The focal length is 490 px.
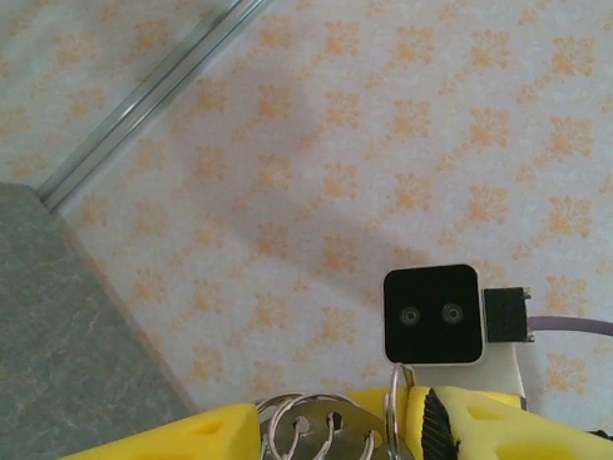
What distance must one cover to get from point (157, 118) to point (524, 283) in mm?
546

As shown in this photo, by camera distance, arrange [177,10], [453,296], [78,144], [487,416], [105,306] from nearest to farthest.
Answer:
[487,416], [453,296], [177,10], [105,306], [78,144]

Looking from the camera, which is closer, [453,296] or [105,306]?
[453,296]

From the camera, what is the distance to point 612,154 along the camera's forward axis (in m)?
0.550

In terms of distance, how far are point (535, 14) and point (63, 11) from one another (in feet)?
1.745

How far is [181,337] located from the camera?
713 millimetres

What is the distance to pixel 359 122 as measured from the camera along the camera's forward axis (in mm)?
639

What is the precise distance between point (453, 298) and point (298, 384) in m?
0.499

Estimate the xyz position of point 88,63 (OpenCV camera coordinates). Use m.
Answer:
(-0.262, -0.201, 0.608)

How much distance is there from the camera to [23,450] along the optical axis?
0.452m

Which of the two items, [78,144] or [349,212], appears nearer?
[349,212]

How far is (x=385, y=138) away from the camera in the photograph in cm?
63.0

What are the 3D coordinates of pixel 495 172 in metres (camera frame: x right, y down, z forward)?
(0.232, -0.071, 0.589)

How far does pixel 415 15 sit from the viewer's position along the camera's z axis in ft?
2.022

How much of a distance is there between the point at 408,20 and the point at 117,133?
42.8cm

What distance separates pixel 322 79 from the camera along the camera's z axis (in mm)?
653

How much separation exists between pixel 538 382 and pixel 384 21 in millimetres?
490

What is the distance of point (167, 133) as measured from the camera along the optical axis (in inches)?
28.24

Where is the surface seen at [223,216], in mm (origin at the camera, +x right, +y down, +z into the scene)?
(-114, -19, 695)

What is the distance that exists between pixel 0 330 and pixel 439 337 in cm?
49.1

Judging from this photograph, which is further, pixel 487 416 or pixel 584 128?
pixel 584 128

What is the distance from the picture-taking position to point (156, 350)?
0.723 meters

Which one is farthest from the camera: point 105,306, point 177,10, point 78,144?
point 78,144
